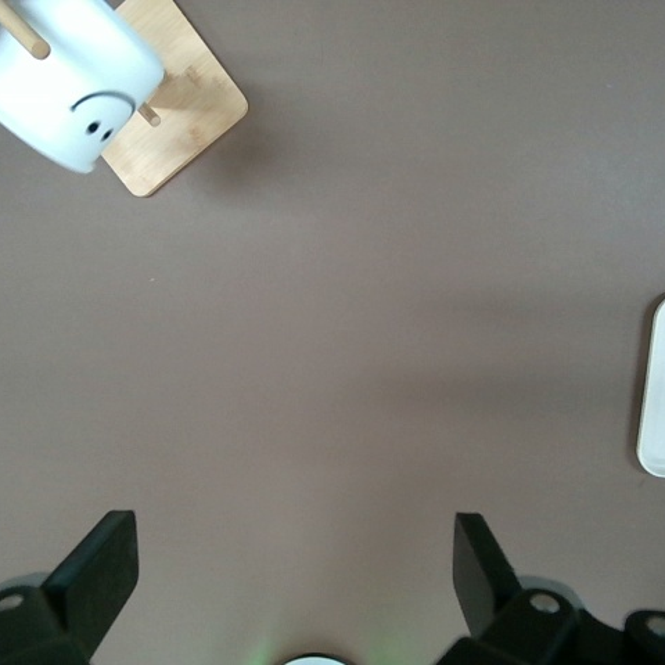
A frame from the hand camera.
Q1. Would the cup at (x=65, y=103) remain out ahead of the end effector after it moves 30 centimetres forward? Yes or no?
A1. no

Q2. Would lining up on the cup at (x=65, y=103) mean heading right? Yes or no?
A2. no

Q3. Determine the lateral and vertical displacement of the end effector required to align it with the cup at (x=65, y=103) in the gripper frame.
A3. left by 14.0 centimetres, then up by 18.3 centimetres

